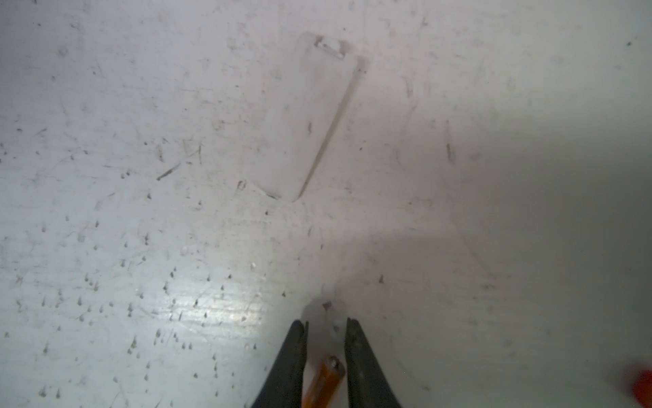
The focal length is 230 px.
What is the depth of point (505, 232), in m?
0.099
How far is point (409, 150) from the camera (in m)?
0.099
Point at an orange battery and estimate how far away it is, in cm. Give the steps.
Pixel: (327, 380)
Endpoints: (313, 379), (336, 391)
Size in pixels = √((336 − 313)² + (391 − 379)²) = 26 px
True size ≈ 1.0 cm
Distance = focal length × true size / size in pixels = 230 × 1.0 / 26 = 8.8 cm
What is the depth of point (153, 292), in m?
0.097
